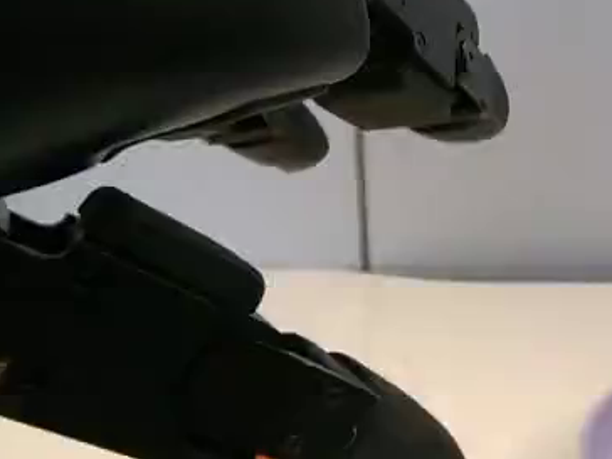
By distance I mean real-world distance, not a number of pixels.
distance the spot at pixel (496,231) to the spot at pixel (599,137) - 4.1 inches
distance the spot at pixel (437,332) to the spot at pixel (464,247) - 4.4 inches
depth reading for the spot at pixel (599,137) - 18.0 inches
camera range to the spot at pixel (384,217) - 20.7 inches
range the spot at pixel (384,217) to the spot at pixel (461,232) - 2.4 inches
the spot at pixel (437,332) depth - 16.8 inches
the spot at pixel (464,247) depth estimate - 20.3 inches
